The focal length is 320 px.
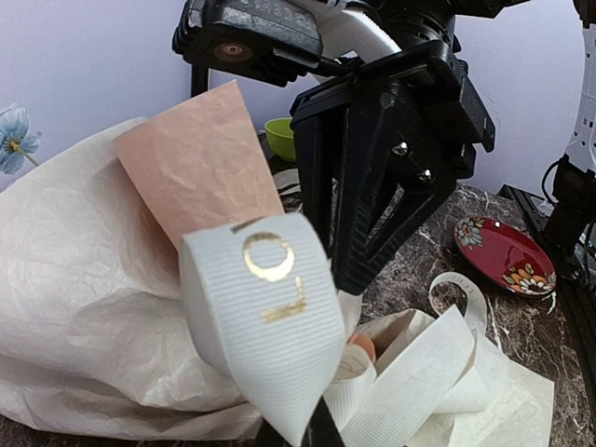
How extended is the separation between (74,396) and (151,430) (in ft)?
0.153

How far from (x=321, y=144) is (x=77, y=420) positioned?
19.9 centimetres

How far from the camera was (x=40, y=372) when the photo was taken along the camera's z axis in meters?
0.111

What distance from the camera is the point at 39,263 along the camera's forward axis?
0.107 metres

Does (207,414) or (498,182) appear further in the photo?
(498,182)

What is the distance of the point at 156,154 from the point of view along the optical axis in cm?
10.5

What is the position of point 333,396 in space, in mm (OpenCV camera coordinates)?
(15, 59, 99)

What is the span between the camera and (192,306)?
0.057 metres

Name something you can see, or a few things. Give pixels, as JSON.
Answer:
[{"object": "blue bloom", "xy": [11, 135]}]

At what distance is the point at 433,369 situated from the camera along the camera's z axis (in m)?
0.112

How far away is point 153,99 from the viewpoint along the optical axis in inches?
23.14

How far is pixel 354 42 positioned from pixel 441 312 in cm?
25.5

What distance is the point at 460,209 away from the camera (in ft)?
1.504

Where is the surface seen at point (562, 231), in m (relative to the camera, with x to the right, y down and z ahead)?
(0.414, 0.010, 0.362)

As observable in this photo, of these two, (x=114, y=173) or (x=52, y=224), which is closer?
(x=52, y=224)

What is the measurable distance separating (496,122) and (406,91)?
57.4 cm

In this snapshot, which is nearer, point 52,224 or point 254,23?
point 254,23

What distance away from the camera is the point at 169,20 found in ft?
1.792
